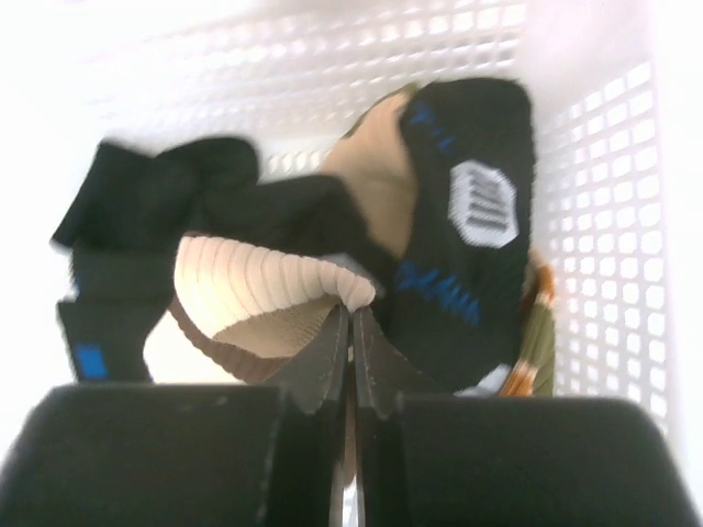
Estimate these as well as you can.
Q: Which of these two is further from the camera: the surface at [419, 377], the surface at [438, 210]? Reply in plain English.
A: Comparing how far the surface at [419, 377] and the surface at [438, 210] are from the camera, the farther is the surface at [438, 210].
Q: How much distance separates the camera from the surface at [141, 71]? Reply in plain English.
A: The picture puts the surface at [141, 71] at a depth of 0.208 m.
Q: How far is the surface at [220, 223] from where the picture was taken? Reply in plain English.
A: In camera coordinates, the surface at [220, 223] has a depth of 0.245 m.
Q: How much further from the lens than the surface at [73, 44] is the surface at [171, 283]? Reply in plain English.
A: Along the optical axis, the surface at [171, 283] is offset behind the surface at [73, 44] by 0.042 m.
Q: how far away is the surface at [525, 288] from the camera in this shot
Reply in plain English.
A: The camera sees the surface at [525, 288] at a depth of 0.222 m.
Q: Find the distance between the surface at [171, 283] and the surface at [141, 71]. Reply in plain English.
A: The vector from the surface at [171, 283] to the surface at [141, 71] has a length of 0.107 m.
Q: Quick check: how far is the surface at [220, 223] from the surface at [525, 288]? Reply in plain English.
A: The surface at [525, 288] lies at a distance from the surface at [220, 223] of about 0.171 m.
